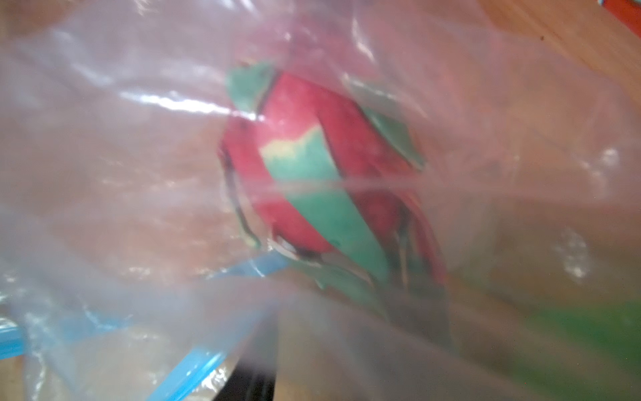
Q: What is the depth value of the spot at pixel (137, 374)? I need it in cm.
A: 13.8 centimetres.
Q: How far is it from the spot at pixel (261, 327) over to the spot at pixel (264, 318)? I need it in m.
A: It's about 0.006 metres.
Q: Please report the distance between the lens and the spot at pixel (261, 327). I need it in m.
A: 0.160 metres.
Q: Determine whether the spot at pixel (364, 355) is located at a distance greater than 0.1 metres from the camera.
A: no
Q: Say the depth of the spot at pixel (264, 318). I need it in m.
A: 0.163 metres or so.
